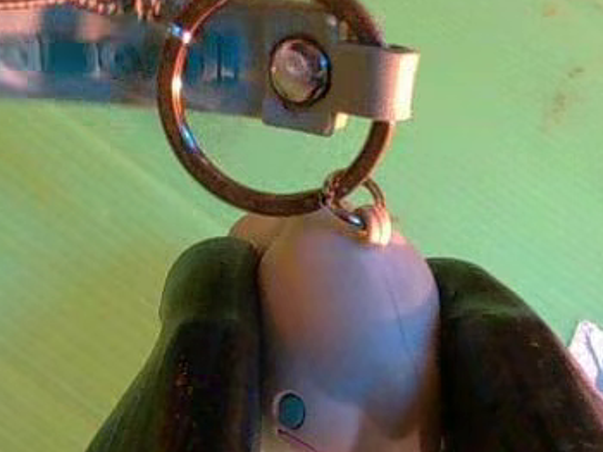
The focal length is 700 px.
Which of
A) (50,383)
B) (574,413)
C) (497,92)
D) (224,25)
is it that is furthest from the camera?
(497,92)

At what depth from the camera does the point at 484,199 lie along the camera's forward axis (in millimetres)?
190

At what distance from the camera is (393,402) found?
0.257ft

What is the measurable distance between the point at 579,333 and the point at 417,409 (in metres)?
0.119

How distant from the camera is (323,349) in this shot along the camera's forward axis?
0.080 metres

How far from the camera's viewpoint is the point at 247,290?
0.085m

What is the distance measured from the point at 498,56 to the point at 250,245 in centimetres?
14.7

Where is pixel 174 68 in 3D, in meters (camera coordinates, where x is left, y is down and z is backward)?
(0.016, -0.020, -0.087)

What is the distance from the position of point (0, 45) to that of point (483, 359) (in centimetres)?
6.6

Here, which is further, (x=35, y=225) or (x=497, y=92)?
(x=497, y=92)

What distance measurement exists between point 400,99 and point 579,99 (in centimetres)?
15.3

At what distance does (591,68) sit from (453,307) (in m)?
0.170

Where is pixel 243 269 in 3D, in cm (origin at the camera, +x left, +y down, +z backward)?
(0.7, 0.6, -8.9)

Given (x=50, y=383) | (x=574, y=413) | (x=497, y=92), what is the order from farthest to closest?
(x=497, y=92) > (x=50, y=383) > (x=574, y=413)

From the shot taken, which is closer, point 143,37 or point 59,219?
point 143,37

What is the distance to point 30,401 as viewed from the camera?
13.7 cm

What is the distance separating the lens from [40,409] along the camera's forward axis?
0.137 metres

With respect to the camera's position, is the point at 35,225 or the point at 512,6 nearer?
the point at 35,225

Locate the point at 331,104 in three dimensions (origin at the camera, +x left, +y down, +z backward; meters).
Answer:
(-0.004, -0.015, -0.087)

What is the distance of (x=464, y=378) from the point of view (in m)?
0.075

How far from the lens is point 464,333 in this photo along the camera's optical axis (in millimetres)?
78

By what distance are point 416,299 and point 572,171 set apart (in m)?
0.140

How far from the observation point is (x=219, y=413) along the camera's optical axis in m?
0.066
